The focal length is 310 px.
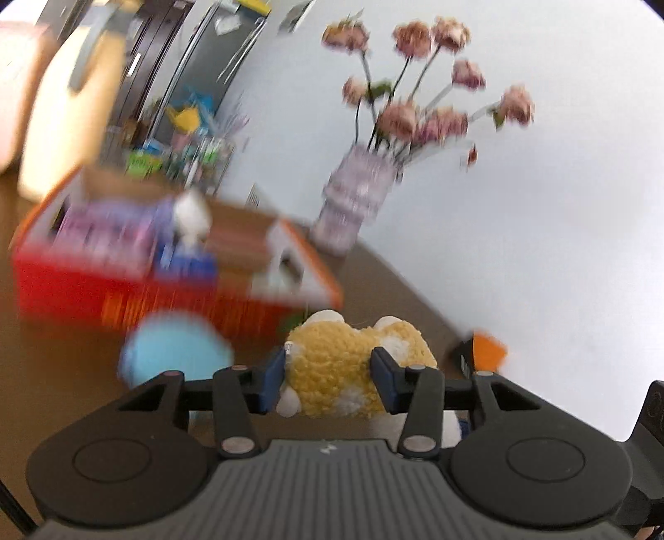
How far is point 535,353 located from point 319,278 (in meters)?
0.482

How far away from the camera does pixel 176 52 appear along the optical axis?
9.730ft

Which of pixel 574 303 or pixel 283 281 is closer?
pixel 283 281

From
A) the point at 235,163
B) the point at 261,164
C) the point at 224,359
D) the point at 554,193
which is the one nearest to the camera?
the point at 224,359

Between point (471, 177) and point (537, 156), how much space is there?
0.592ft

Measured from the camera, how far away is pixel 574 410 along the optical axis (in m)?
0.429

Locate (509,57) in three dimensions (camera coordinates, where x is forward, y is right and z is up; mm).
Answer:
(572, 485, 598)

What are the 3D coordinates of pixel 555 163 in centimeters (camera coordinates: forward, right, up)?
(50.6, 48.7, 25.0)

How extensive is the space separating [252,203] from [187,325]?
141.3 cm

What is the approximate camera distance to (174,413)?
0.070m

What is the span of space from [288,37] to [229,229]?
2.004 m

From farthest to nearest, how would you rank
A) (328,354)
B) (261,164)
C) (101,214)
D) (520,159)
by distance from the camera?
(261,164)
(520,159)
(101,214)
(328,354)

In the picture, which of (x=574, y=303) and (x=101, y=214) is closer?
(x=101, y=214)

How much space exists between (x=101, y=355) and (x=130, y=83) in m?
4.583

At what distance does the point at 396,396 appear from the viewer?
0.096m

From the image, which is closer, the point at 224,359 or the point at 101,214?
the point at 224,359

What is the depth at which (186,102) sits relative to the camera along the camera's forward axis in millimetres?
2164

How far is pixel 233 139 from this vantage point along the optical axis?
197.9cm

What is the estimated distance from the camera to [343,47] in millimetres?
372

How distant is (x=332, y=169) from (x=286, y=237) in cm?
75.2

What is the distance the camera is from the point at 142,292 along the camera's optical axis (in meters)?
0.213

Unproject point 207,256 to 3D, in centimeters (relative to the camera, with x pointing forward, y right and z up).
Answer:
(35.7, -15.0, 2.8)

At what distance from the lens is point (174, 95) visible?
218.9cm
